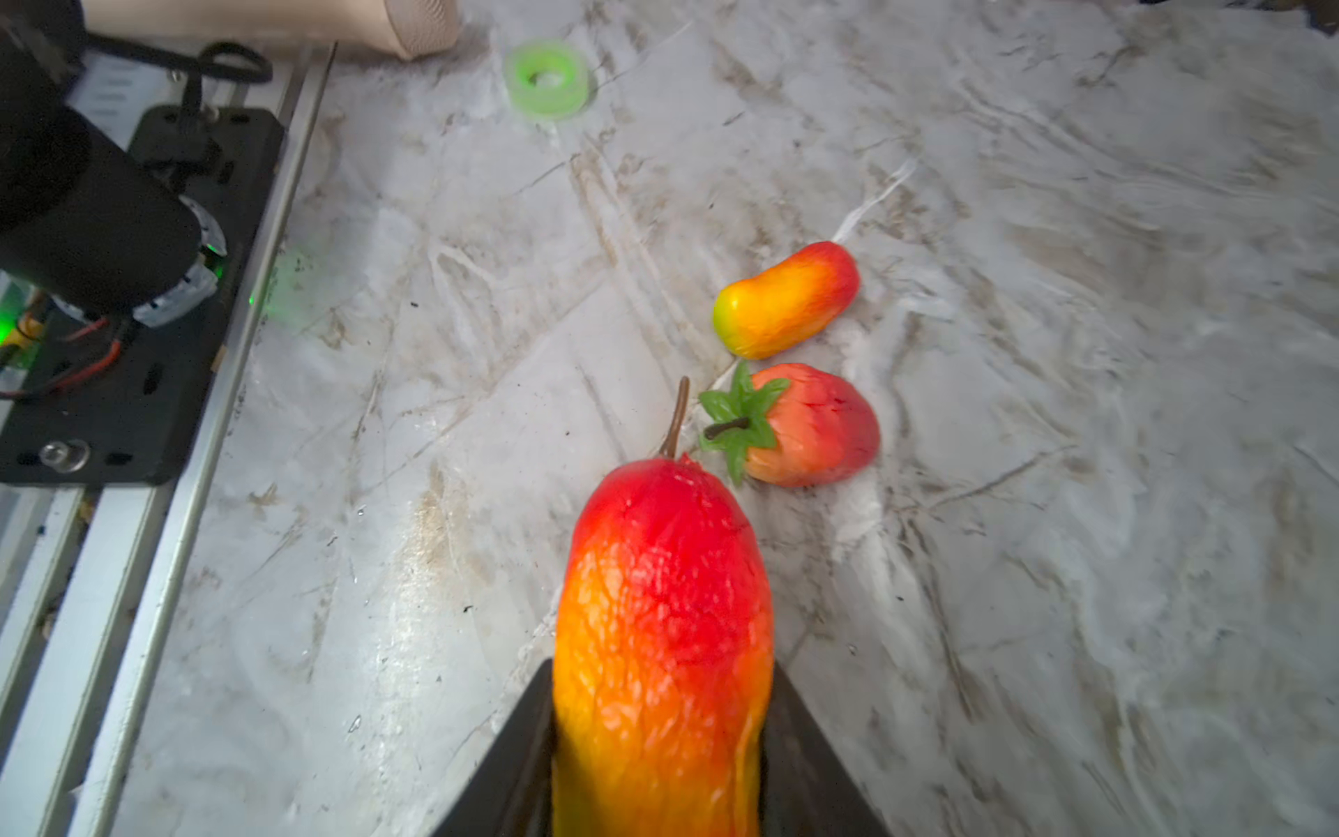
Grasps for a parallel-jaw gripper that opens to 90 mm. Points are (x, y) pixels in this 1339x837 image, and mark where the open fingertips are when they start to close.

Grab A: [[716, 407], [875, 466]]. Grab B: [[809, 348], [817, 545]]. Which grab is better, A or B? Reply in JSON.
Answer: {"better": "B", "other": "slips"}

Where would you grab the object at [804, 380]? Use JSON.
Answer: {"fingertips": [[780, 342], [802, 546]]}

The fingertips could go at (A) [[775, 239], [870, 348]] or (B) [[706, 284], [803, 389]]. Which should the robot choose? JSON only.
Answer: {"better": "A", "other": "blocked"}

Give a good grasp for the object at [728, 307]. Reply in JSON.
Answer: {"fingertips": [[693, 320], [864, 315]]}

